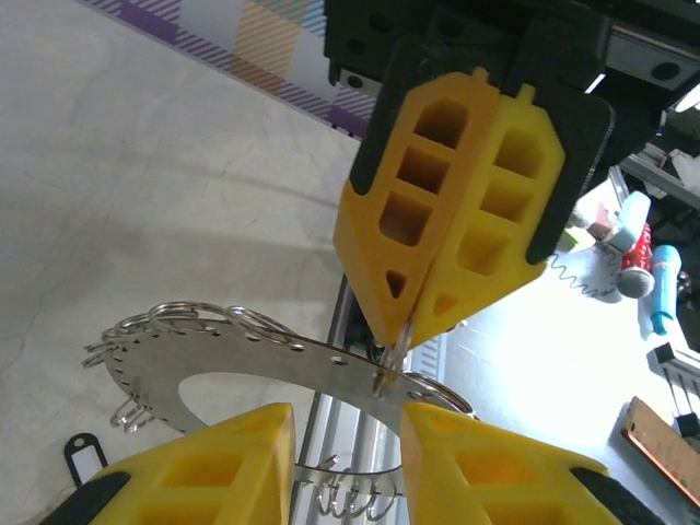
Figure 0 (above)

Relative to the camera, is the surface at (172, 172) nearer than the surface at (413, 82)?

no

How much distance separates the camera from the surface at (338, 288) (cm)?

48.4 centimeters

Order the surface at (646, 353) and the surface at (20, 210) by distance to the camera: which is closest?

the surface at (20, 210)

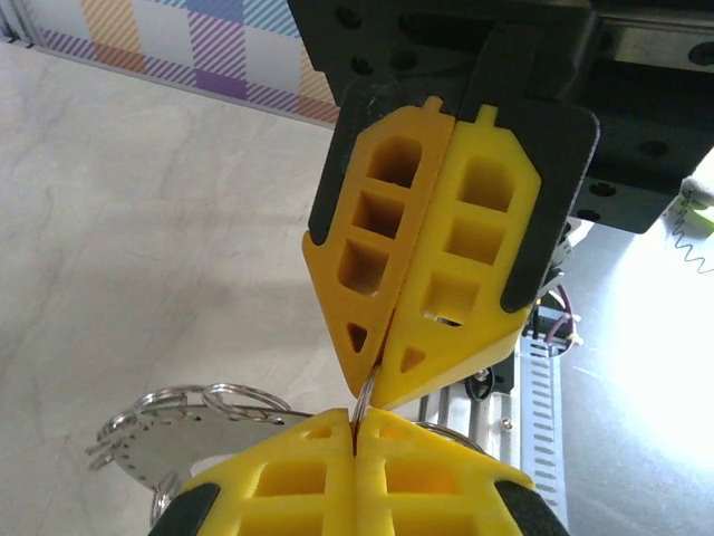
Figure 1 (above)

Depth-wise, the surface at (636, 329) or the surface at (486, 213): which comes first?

the surface at (486, 213)

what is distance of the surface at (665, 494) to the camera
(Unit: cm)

39.2 centimeters

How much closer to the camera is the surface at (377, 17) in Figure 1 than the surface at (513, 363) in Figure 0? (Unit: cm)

42.7 centimeters

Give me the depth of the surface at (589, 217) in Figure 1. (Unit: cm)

13.1 centimeters

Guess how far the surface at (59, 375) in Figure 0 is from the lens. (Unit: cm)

32.8 centimeters

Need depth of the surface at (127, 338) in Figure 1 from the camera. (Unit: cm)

40.8 centimeters

